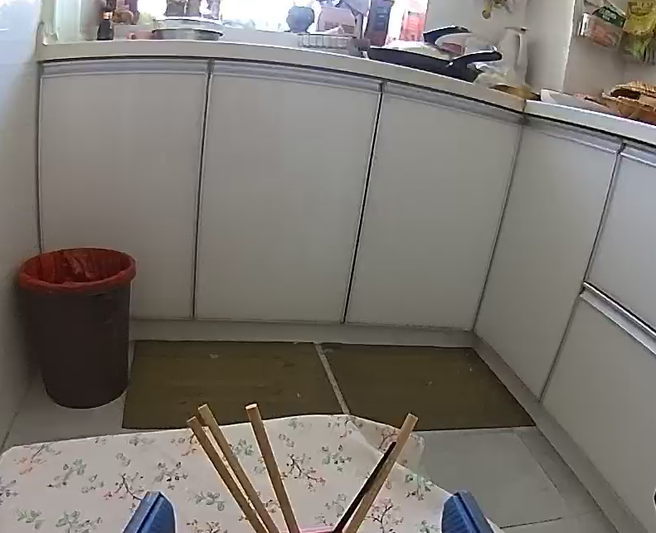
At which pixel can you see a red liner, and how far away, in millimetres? column 79, row 270, 1099 mm
